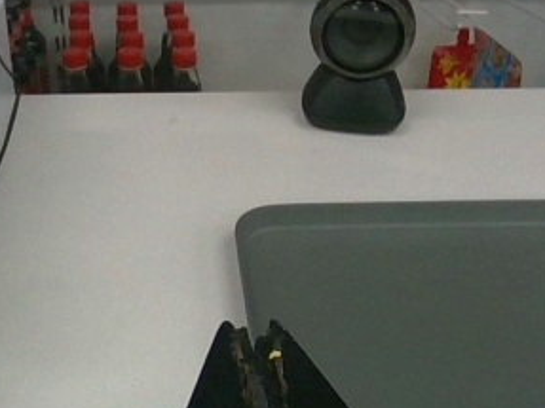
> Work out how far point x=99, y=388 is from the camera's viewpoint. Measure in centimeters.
around 42.4 cm
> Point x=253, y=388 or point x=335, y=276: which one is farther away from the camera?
point x=335, y=276
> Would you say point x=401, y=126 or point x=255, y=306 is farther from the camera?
point x=401, y=126
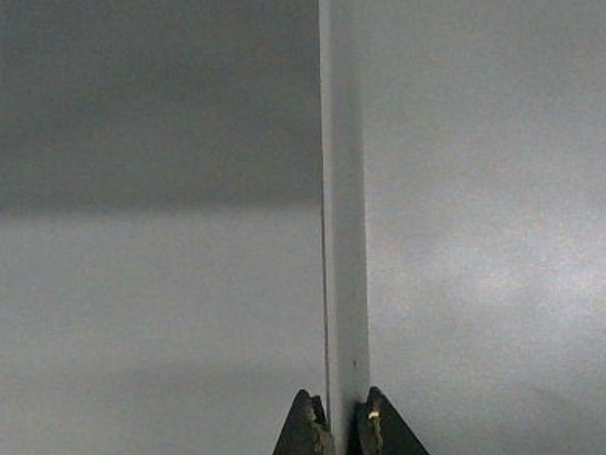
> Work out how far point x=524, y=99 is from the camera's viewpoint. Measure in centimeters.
around 12.7 cm
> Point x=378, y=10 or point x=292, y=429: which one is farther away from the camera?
point x=378, y=10
